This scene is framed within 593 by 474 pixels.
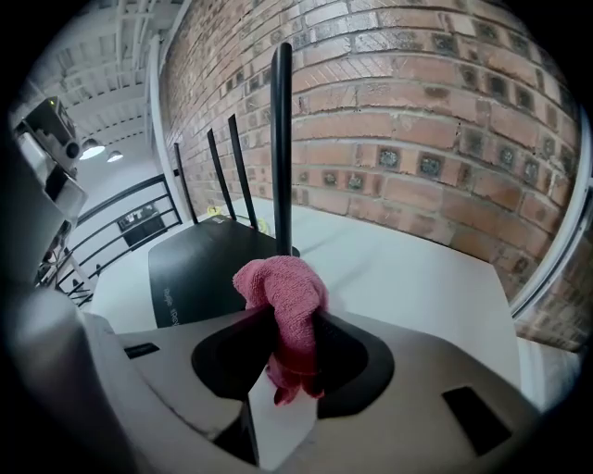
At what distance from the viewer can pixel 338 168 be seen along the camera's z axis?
0.996ft

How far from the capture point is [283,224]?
3.52 inches

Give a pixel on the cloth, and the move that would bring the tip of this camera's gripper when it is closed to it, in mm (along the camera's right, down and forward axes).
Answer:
(287, 296), offset (1, -11, -12)

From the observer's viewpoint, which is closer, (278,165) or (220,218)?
(278,165)

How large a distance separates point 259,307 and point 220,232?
18.8cm

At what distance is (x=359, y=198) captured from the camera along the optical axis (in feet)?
1.01

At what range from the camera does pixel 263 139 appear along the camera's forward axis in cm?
39.1

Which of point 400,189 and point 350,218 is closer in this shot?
point 400,189

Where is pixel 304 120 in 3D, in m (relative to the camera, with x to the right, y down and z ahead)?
(0.019, -0.289, 0.289)

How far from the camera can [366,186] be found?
0.935ft

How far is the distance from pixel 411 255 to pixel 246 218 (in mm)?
399

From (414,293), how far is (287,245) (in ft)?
0.63

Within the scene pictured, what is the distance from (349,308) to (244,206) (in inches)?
17.74

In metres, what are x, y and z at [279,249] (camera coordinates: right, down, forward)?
(-0.014, 0.010, 0.110)

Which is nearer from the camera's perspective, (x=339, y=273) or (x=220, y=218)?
(x=339, y=273)

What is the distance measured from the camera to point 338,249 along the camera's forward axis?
24.8 cm

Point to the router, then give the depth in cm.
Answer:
[208,264], 16.8 cm

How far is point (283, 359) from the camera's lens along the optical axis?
8.6cm

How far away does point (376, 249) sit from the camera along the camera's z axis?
238 mm
